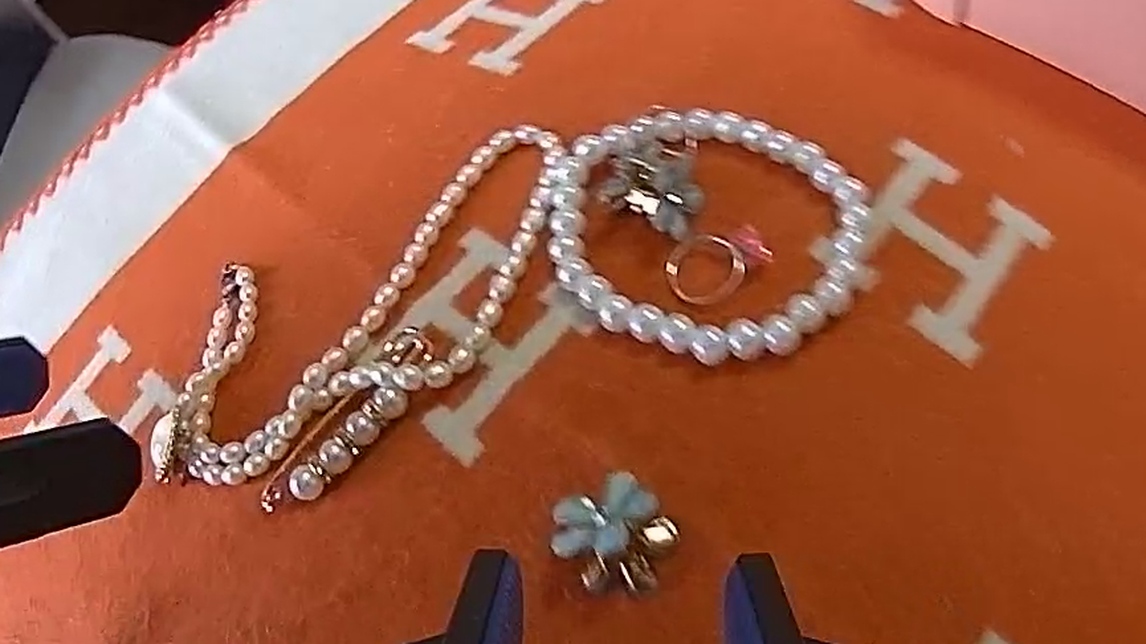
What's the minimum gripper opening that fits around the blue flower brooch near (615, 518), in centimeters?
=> Around 2.2 centimeters.
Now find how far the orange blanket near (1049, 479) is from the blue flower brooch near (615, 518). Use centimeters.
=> Around 8.8 centimeters.
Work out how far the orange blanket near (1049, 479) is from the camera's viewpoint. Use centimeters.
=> Around 14.9 centimeters.
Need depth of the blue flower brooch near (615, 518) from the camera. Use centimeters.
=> Around 14.8 centimeters.
